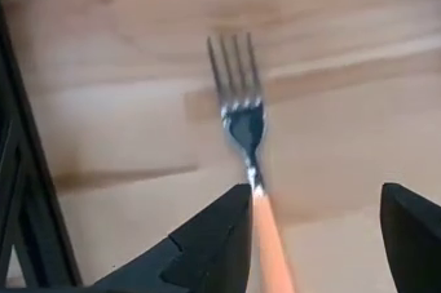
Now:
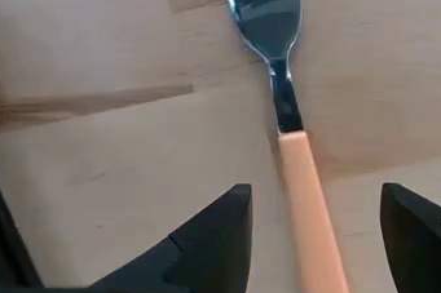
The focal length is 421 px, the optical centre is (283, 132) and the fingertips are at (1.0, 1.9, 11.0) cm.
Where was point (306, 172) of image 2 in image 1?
[268, 221]
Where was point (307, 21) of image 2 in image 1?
[269, 127]
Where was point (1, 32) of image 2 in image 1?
[84, 131]
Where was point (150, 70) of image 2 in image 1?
[172, 156]
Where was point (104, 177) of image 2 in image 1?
[134, 223]
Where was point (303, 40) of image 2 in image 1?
[266, 139]
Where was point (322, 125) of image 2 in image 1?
[278, 191]
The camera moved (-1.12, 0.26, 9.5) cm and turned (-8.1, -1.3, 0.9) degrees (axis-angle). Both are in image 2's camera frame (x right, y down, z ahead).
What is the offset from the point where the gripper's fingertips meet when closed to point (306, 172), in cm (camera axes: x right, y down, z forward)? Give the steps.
Same point in image 1: (268, 221)
Lens distortion: small
Without the rotation = (268, 221) rotated by (8.1, 1.3, -0.9) degrees = (279, 160)
Shift in x = 279 - 306 = -27 px
Pixels from centre = 279 - 283 = -4 px
Depth = (focal length * move right - pixels from centre * move ahead) / shift = (421 * (-1.12) - (-4) * 9.5) / (-27) = (-471.52 - (-38)) / (-27) = -433.52 / (-27) = 16.1 cm
Right of the camera = (x - centre x) * depth / focal length = (306 - 283) * 16.1 / 421 = 0.9 cm
Down from the camera = (y - centre y) * depth / focal length = (172 - 132) * 16.1 / 421 = 1.5 cm
Offset = (right, down, depth) - fingertips = (0.9, 1.5, 16.1) - (1.0, 1.9, 11.0) = (-0.1, -0.4, 5.1) cm
Would the fingertips close on that exact spot? no
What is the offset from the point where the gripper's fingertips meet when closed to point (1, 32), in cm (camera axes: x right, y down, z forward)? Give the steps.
Same point in image 1: (84, 131)
Lens distortion: small
Without the rotation = (84, 131) rotated by (8.1, 1.3, -0.9) degrees = (93, 74)
Shift in x = 93 - 1 = 92 px
Pixels from centre = 93 - 283 = -190 px
Depth = (focal length * move right - pixels from centre * move ahead) / shift = (421 * (-1.12) - (-190) * 9.5) / 92 = (-471.52 - (-1805)) / 92 = 1333.48 / 92 = 14.5 cm
Right of the camera = (x - centre x) * depth / focal length = (1 - 283) * 14.5 / 421 = -9.7 cm
Down from the camera = (y - centre y) * depth / focal length = (32 - 132) * 14.5 / 421 = -3.4 cm
Offset = (right, down, depth) - fingertips = (-9.7, -3.4, 14.5) - (1.0, 1.9, 11.0) = (-10.7, -5.3, 3.5) cm
Would the fingertips close on that exact spot? no
